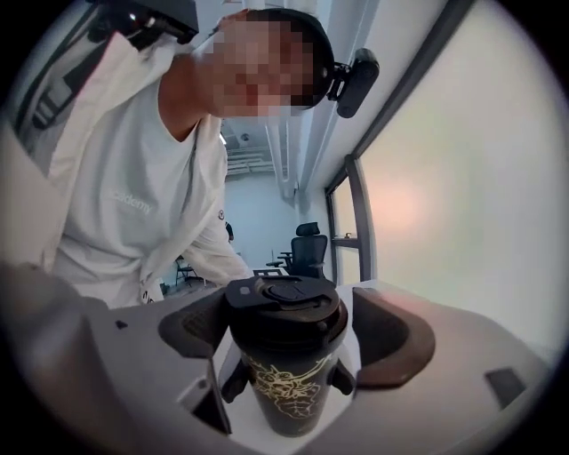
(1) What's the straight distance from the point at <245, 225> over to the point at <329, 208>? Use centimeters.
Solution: Around 197.9 cm.
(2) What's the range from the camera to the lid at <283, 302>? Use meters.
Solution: About 0.085 m.
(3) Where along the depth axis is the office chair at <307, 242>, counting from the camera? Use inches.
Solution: 73.7 in from the camera.
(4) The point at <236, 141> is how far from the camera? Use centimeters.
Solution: It's roughly 235.8 cm from the lens.
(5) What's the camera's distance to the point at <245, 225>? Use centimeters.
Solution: The camera is 318.7 cm from the point at <245, 225>.
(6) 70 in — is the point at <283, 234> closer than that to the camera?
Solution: no
